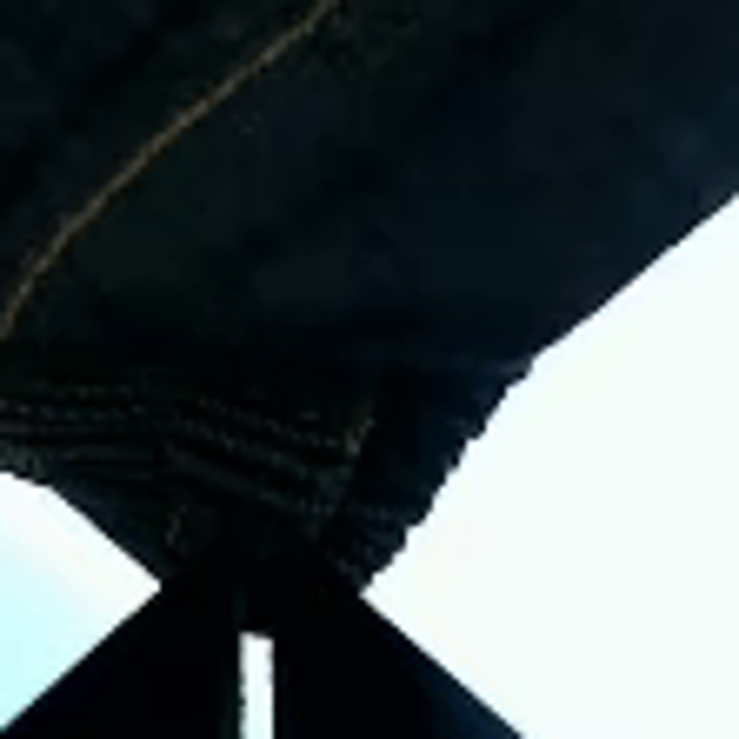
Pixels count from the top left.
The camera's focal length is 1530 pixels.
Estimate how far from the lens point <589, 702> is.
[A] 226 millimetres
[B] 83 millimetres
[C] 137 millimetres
A
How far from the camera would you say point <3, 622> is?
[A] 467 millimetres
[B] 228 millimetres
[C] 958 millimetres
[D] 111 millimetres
B
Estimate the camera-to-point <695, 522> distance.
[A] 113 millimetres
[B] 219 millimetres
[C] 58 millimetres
B
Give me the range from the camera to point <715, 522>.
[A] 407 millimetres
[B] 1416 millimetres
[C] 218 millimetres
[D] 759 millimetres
C
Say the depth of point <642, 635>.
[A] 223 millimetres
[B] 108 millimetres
A
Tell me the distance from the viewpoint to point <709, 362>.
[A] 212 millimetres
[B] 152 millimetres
A
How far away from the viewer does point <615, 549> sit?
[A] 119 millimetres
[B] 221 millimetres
B
